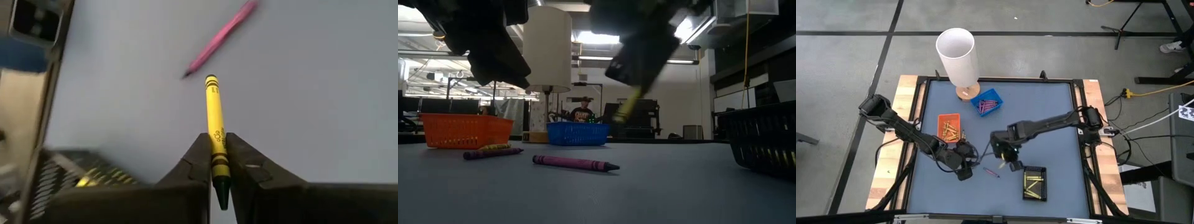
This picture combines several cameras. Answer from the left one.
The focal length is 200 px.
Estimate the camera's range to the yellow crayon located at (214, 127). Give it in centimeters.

Roughly 10.4 cm

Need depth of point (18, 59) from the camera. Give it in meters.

Roughly 0.237 m

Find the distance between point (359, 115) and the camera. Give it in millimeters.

Roughly 153 mm

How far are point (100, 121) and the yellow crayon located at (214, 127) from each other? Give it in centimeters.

Roughly 17.8 cm

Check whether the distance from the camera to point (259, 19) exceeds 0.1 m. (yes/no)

Yes

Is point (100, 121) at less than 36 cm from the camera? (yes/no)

Yes

